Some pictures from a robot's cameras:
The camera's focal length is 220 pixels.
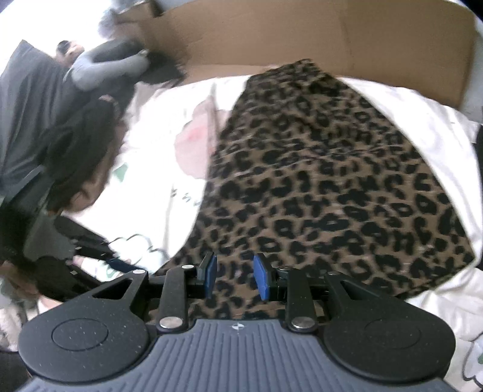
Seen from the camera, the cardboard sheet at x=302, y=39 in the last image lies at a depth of 0.340 meters.
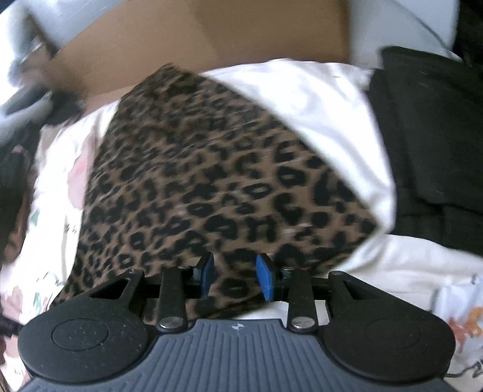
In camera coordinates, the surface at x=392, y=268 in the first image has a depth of 0.171 meters.
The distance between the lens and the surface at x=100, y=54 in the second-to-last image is 0.503 meters.
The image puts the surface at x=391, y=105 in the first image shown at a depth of 0.262 meters.
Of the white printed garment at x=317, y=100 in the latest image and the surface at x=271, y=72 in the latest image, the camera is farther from the surface at x=271, y=72 in the latest image.
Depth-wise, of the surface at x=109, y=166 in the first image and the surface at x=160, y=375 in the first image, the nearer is the surface at x=160, y=375 in the first image.
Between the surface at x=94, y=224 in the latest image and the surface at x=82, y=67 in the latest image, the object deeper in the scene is the surface at x=82, y=67 in the latest image.
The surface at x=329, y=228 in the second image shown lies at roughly 0.174 meters from the camera.
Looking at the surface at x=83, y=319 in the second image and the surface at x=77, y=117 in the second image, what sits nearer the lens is the surface at x=83, y=319 in the second image.
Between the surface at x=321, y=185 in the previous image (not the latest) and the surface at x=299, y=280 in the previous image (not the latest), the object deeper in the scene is the surface at x=321, y=185 in the previous image (not the latest).
